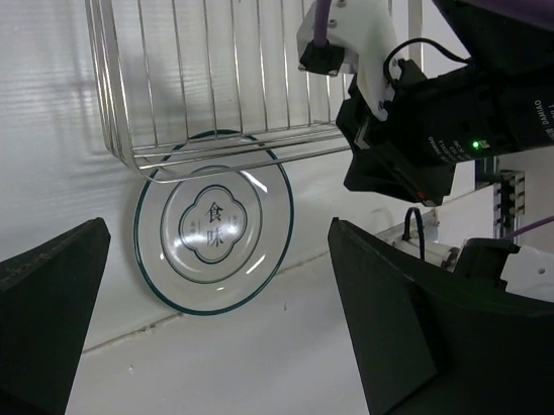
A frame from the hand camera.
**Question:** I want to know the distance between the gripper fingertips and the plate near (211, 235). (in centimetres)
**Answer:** 24.6 centimetres

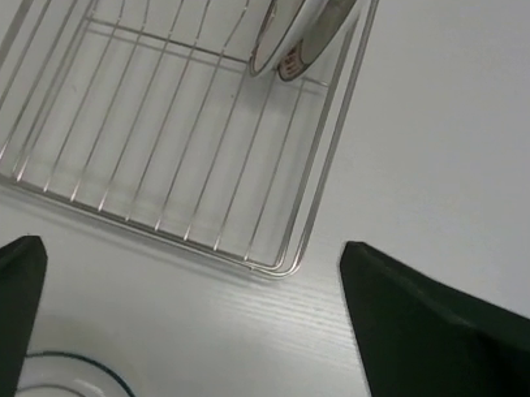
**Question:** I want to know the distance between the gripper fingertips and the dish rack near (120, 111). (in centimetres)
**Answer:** 41.9 centimetres

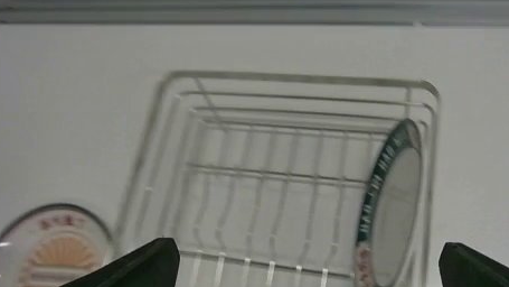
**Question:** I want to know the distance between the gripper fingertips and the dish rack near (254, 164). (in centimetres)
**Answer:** 41.9 centimetres

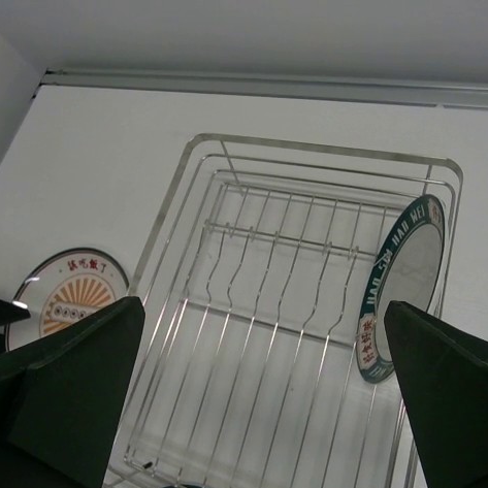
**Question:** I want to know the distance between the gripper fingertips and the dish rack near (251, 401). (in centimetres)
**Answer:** 35.0 centimetres

